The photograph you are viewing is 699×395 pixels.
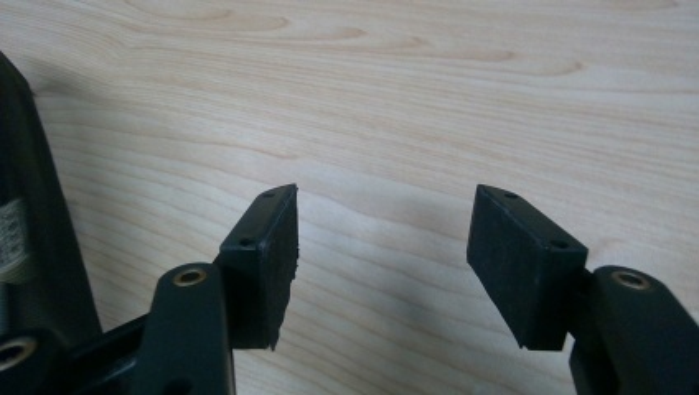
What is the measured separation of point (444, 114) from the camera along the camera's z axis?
174mm

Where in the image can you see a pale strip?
(12, 236)

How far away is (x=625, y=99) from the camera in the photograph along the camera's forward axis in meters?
0.169

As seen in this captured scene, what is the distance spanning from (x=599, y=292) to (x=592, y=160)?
114mm

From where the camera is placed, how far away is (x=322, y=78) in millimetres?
194

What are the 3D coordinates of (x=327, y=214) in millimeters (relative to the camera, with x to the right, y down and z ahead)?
(-9, 7, 152)

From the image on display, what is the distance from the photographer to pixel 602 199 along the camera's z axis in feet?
0.474

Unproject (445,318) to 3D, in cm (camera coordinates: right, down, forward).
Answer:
(3.5, 4.3, 12.7)

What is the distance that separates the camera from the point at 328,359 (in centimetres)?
12.4

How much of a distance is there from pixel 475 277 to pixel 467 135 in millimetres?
68

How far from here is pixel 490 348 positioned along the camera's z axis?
4.78 inches

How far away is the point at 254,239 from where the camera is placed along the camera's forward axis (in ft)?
0.239

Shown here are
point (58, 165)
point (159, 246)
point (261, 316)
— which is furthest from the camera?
point (58, 165)

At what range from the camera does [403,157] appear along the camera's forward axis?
163mm

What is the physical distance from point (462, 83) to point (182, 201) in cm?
14.9

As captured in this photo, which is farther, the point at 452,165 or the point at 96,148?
the point at 96,148

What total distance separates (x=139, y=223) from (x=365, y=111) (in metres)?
0.117

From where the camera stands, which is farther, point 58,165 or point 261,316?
point 58,165
